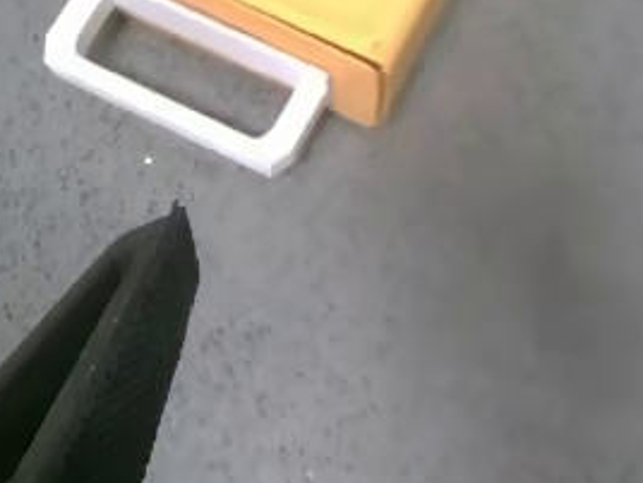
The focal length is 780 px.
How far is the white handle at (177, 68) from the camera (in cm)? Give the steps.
Real size ~ 14.7 cm
Opposite edges: (61, 15), (310, 129)
Apparent size = sqrt((310 - 61)**2 + (129 - 15)**2) = 274 px
Distance = focal length * real size / apparent size = 780 * 14.7 / 274 = 41.8 cm
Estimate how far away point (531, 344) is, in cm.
42.6
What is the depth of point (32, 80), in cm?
44.5
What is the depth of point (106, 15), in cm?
42.6
